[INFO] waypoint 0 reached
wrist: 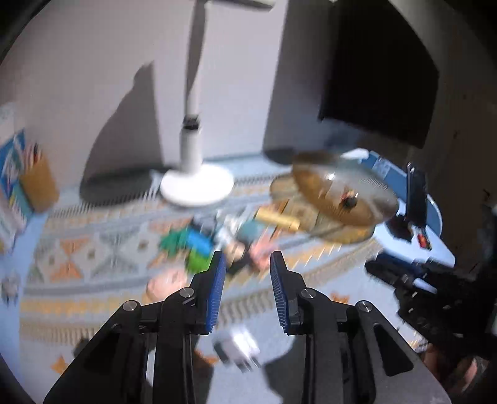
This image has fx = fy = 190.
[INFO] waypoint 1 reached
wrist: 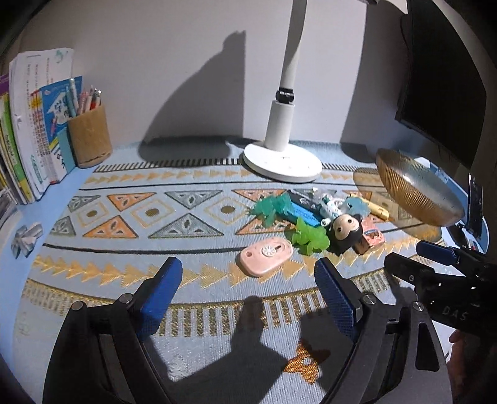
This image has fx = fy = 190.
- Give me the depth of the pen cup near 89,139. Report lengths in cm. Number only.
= 27.8
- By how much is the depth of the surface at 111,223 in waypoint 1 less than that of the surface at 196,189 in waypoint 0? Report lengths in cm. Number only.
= 17.1
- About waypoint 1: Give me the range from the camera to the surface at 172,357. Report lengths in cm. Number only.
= 10.5
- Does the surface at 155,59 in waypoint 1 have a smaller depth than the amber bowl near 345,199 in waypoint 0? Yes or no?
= yes
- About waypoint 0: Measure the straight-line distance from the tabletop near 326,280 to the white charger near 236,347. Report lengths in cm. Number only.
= 16.4
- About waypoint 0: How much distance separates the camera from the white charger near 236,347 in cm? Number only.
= 17.6
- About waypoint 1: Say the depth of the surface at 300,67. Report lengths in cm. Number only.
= 33.0
